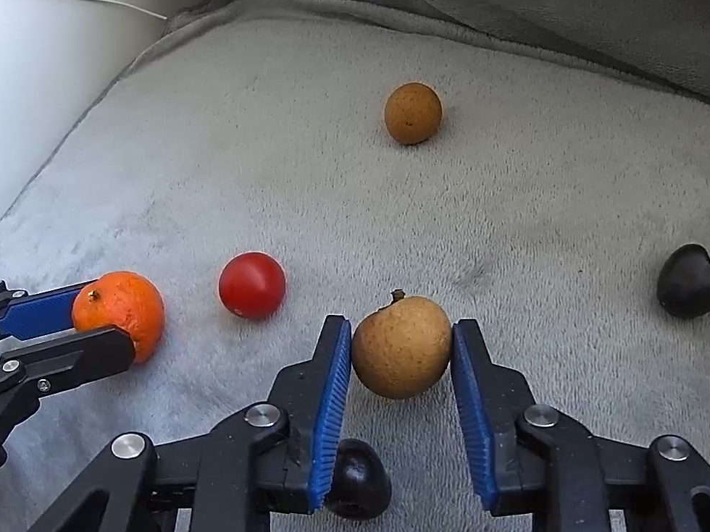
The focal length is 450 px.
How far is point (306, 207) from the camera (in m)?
0.188
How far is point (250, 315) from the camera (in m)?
0.154
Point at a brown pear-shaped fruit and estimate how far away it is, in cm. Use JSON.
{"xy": [402, 348], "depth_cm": 10.8}
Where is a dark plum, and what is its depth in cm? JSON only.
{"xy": [357, 480], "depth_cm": 10.2}
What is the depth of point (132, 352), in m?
0.139
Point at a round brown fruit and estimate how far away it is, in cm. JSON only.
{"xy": [413, 113], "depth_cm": 18.4}
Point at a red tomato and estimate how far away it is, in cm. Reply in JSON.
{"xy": [252, 284], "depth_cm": 15.1}
